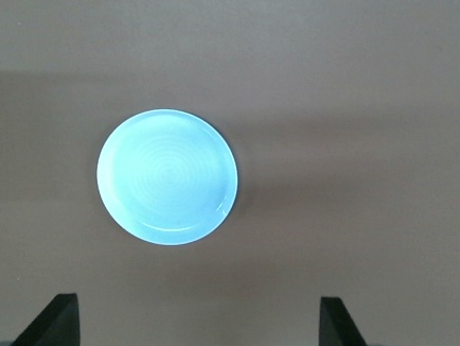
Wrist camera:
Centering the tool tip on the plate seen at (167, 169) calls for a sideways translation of 7.0 centimeters left.
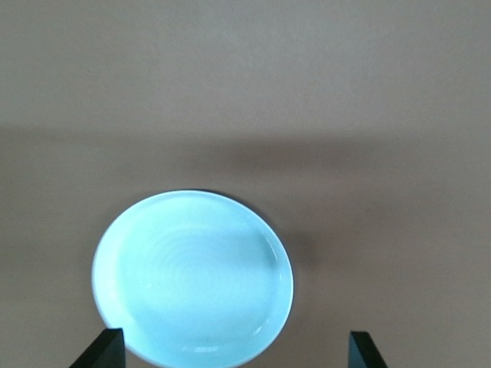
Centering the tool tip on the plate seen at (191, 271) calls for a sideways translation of 5.7 centimeters left.
